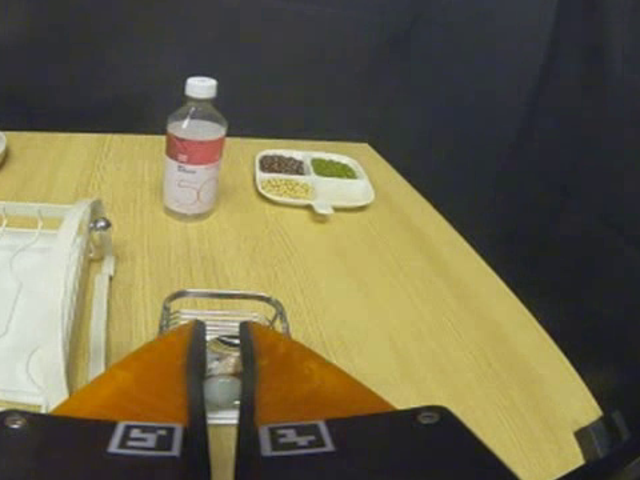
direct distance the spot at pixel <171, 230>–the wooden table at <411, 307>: 27.4 centimeters
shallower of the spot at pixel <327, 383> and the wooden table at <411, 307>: the spot at pixel <327, 383>
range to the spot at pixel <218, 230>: 47.2 centimeters
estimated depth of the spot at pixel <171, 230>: 45.0 centimeters
